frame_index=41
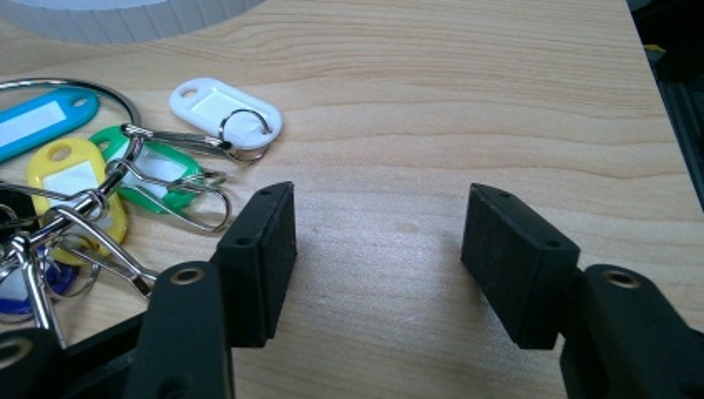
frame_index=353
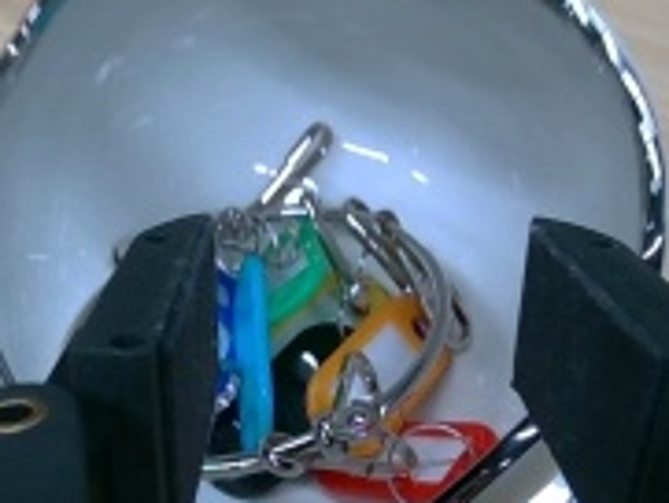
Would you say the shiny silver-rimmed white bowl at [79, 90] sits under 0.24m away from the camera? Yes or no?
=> Yes.
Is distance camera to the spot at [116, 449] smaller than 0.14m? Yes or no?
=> Yes.
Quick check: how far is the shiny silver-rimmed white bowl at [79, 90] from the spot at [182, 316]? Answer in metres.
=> A string stretched from the shiny silver-rimmed white bowl at [79, 90] to the spot at [182, 316] would measure 0.104m.
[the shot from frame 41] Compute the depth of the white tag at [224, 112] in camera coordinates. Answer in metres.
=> The white tag at [224, 112] lies at roughly 0.131m from the camera.
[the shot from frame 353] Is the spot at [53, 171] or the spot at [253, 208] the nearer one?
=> Between the spot at [53, 171] and the spot at [253, 208], the one that comes first in depth is the spot at [53, 171].
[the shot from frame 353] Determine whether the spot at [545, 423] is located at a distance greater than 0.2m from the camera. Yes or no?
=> No.
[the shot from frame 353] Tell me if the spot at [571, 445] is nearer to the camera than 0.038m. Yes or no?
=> No.
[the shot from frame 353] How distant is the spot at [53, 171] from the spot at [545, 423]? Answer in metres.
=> The segment joining the spot at [545, 423] and the spot at [53, 171] has a length of 0.119m.
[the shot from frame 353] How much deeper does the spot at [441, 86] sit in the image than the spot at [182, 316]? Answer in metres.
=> Measured from the camera, the spot at [441, 86] sits behind the spot at [182, 316] by 0.113m.
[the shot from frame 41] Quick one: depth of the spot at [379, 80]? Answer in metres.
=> The photo places the spot at [379, 80] at a depth of 0.143m.
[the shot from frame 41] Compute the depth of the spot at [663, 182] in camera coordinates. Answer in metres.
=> The distance from the camera to the spot at [663, 182] comes out to 0.121m.
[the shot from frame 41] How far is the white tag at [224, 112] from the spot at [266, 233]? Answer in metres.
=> The white tag at [224, 112] and the spot at [266, 233] are 0.079m apart.
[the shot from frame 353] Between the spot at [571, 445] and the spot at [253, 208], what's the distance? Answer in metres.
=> As the crow flies, the spot at [571, 445] to the spot at [253, 208] is 0.123m.
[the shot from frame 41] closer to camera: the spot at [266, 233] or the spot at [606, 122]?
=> For the spot at [266, 233] versus the spot at [606, 122], closer to the camera is the spot at [266, 233].
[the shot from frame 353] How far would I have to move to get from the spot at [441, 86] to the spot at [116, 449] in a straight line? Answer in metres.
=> Between the spot at [441, 86] and the spot at [116, 449], the distance is 0.142m.
